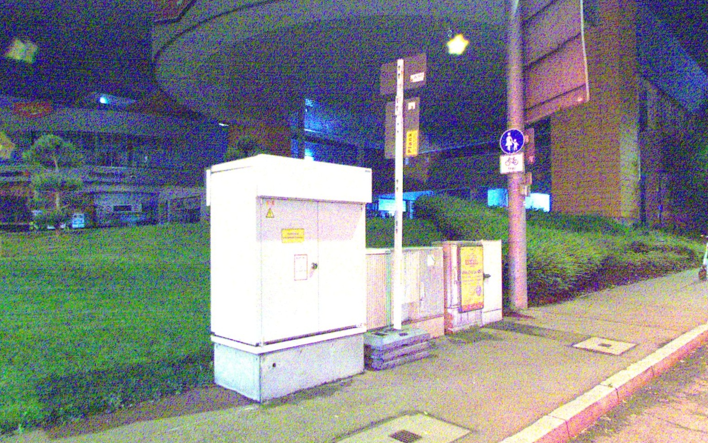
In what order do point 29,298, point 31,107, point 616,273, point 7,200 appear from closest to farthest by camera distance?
point 29,298 < point 616,273 < point 31,107 < point 7,200

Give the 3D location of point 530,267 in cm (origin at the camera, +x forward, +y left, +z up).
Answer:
(933, -321, -81)

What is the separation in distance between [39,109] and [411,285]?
51028 mm

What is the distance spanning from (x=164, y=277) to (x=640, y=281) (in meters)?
11.8

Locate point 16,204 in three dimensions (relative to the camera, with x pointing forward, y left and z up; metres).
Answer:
(54.87, 39.76, 1.91)

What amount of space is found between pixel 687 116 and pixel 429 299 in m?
46.8

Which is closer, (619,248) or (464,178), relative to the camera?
(619,248)

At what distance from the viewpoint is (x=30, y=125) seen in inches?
1778

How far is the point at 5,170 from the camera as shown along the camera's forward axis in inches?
1777

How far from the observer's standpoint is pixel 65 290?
5.74 m

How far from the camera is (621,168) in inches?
986

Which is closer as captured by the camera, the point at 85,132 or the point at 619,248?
the point at 619,248

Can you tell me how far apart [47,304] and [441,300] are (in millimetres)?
4687

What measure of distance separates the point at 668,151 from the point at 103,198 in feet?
200

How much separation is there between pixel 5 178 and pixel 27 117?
6.05m

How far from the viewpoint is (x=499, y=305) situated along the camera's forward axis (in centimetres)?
754

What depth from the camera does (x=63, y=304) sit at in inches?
209

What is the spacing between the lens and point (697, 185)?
31.3 meters

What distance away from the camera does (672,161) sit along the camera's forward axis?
37836 mm

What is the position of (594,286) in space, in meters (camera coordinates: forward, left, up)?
(11.44, -5.32, -1.40)

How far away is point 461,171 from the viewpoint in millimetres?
47118

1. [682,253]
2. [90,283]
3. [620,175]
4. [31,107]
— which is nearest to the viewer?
[90,283]

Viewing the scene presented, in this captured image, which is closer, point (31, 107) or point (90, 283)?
point (90, 283)
